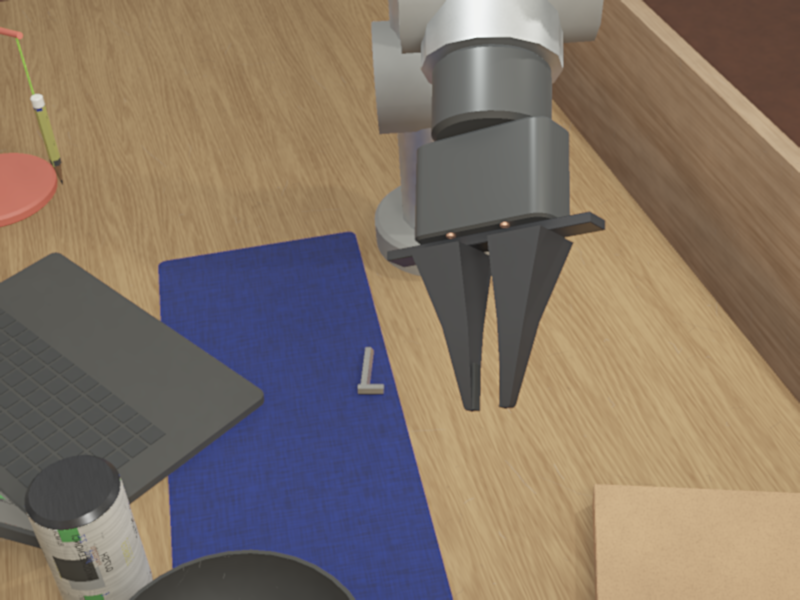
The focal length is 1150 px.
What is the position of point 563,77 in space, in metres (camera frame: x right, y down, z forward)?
(0.207, -0.282, 1.453)

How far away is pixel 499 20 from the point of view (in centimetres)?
60.5

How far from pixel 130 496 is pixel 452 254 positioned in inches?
17.32

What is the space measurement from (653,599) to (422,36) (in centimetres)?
43.0

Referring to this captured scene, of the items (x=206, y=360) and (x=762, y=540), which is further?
(x=206, y=360)

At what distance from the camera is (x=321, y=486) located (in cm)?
93.5

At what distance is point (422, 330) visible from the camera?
1074 mm

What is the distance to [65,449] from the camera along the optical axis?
0.96 meters

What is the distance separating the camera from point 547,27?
61.7 centimetres

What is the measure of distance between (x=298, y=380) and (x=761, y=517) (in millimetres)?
410

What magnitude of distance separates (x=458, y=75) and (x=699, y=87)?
22.74 inches

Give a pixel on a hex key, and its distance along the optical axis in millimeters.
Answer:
[366,375], 1017 millimeters

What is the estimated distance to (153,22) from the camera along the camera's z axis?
1579 mm

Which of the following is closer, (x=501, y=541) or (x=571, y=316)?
(x=501, y=541)

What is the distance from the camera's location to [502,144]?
1.977 ft

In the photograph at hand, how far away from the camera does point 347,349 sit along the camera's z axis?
1.06 meters

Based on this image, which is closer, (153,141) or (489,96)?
(489,96)

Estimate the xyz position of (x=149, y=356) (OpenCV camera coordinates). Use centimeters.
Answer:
(-22.8, 5.1, 104.6)
